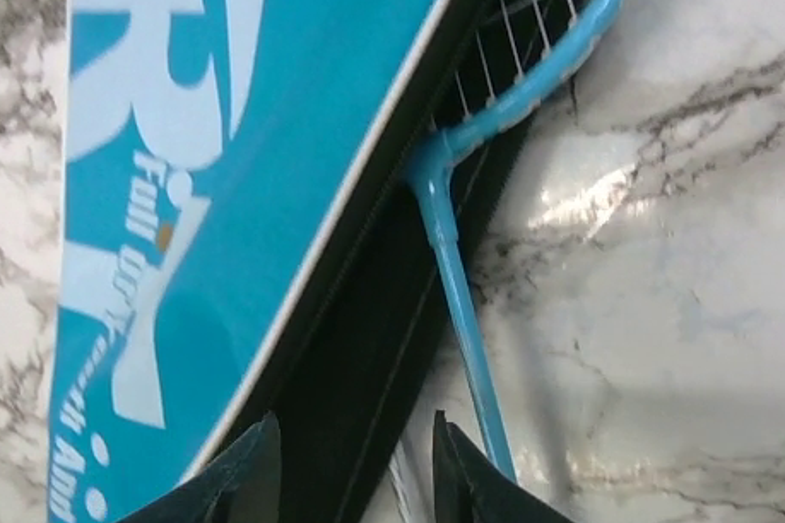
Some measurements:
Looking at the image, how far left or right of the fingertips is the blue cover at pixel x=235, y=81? Left 1.6 in.
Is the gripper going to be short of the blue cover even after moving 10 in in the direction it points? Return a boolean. False
